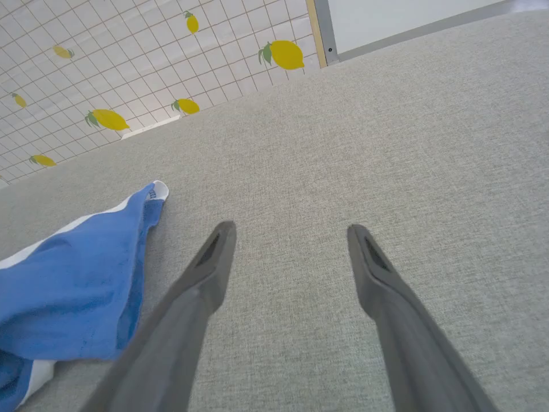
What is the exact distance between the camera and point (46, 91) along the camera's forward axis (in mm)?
813

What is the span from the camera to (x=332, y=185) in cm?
20.4

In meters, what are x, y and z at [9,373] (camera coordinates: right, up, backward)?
(-0.157, -0.099, -0.163)

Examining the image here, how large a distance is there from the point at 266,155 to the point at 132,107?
0.793 m

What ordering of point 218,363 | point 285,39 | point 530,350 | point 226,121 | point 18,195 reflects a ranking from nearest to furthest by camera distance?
1. point 530,350
2. point 218,363
3. point 226,121
4. point 18,195
5. point 285,39

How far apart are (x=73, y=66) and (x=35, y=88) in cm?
15.1

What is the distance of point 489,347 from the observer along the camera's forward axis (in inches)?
4.80

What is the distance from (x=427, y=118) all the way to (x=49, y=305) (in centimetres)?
28.9

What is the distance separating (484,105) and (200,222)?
0.778ft

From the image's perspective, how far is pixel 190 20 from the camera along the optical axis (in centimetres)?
69.8

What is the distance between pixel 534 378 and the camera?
0.111 m

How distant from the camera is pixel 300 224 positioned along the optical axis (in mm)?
192

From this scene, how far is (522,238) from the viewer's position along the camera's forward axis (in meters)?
0.142

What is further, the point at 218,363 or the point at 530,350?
the point at 218,363

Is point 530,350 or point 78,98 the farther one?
point 78,98

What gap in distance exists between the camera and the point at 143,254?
20.2 cm

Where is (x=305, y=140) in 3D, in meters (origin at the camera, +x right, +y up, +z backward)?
(0.028, 0.057, -0.247)

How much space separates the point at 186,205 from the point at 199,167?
0.155 feet

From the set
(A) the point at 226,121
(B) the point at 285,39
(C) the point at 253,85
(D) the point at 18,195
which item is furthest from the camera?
(C) the point at 253,85

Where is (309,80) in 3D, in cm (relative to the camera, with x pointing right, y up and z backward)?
(4.2, 14.7, -33.1)

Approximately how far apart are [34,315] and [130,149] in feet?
0.800

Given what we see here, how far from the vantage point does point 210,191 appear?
244 mm

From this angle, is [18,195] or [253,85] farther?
[253,85]
